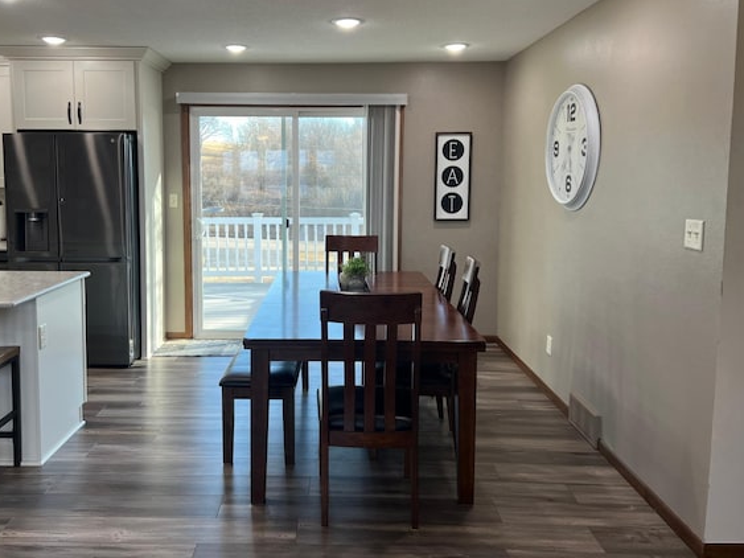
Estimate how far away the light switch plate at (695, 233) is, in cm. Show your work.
Endpoints: (695, 219), (692, 250)
True span ~ 12.2 cm
Span in pixels = sqrt((695 - 692)**2 + (250 - 219)**2) = 31 px
Focal length ~ 620 px
Depth = focal length * true span / span in pixels = 620 * 12.2 / 31 = 244.0 cm
